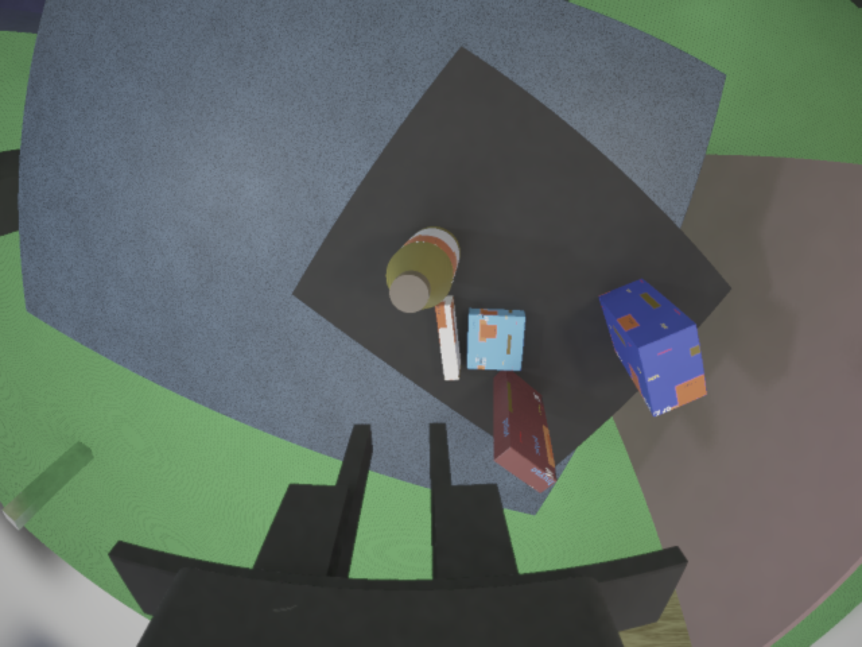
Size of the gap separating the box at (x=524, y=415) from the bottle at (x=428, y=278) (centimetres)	13.1
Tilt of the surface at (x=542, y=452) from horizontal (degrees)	90
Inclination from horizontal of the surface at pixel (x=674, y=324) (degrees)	90
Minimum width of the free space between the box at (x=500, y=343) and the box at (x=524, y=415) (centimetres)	0.5
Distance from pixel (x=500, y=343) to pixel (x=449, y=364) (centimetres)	6.2
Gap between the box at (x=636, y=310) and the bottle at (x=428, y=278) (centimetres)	16.3
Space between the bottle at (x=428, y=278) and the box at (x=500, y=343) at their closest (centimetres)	4.7
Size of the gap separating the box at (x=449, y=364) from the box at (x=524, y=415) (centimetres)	4.2
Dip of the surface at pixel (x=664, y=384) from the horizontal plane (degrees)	0
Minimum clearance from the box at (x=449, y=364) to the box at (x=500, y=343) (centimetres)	0.9
